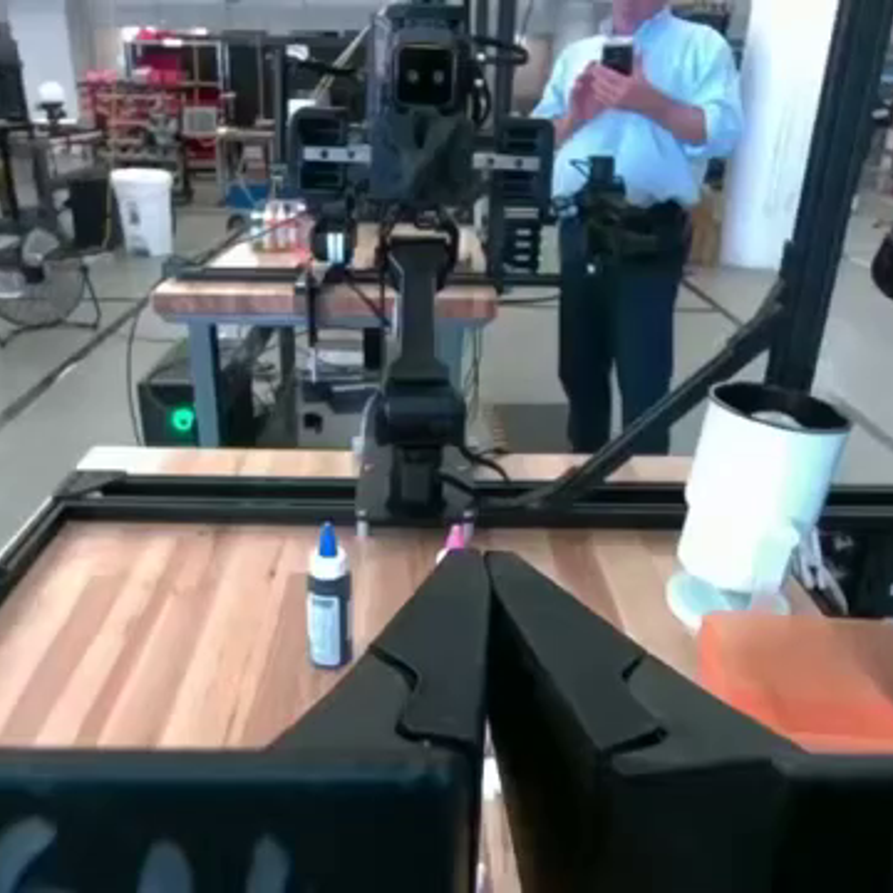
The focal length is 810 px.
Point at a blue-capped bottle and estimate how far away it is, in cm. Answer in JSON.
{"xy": [328, 561], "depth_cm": 60.2}
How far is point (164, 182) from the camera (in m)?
4.889
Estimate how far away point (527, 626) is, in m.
0.083
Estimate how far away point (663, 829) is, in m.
0.051
